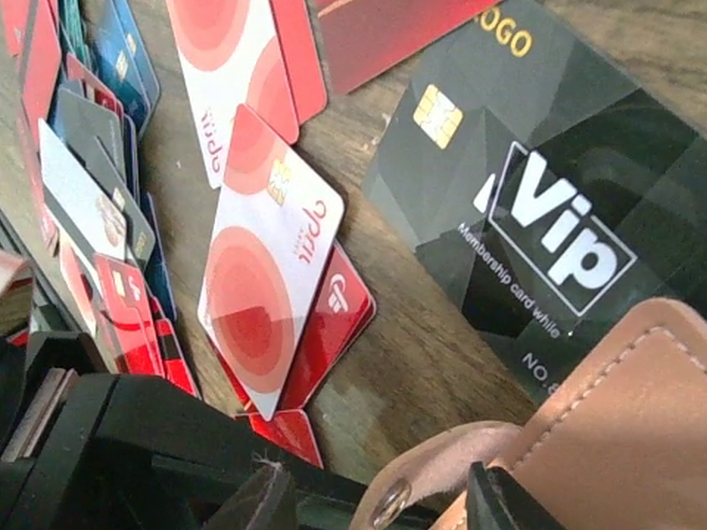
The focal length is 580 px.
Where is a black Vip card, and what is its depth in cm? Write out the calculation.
Location: (553, 195)
Endpoints: (509, 368), (697, 132)
Span in the image = √((697 − 509)² + (368 − 132)²) = 302 px
True span ≈ 5.3 cm
Depth = focal length × true span ÷ span in the image = 580 × 5.3 ÷ 302 = 10.2 cm
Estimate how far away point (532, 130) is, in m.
0.099
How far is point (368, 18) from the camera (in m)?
0.123
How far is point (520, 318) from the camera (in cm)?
10.9
